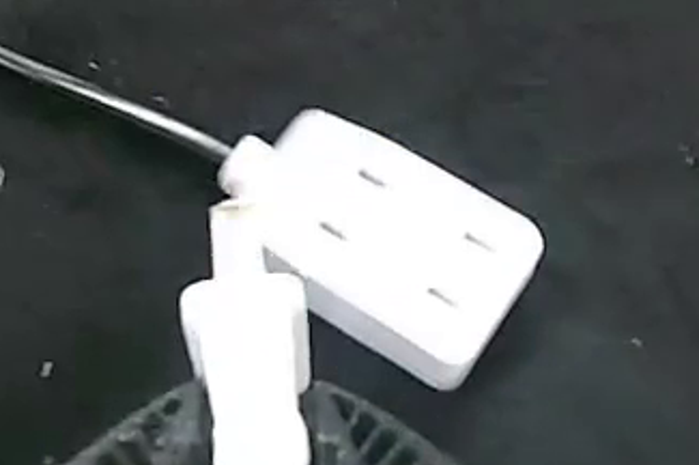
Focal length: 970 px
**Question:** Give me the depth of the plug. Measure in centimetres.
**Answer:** about 12.6 centimetres

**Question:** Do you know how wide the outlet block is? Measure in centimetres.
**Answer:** about 3.2 centimetres

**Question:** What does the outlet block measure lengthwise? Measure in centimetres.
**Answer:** about 5.7 centimetres

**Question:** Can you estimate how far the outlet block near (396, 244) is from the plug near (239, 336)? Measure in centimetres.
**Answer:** about 4.4 centimetres

